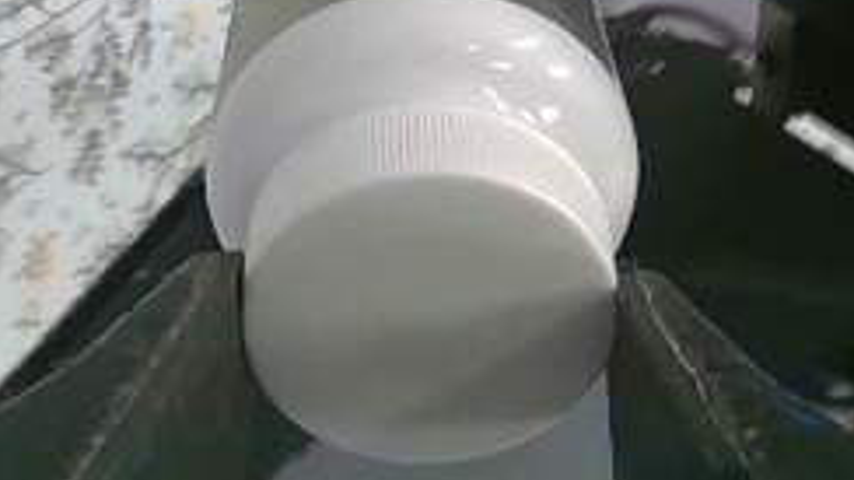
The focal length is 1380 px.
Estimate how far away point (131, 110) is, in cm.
43.5
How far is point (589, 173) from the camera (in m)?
0.151
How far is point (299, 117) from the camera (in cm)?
14.4
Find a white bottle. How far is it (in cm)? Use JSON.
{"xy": [425, 159], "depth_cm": 13.1}
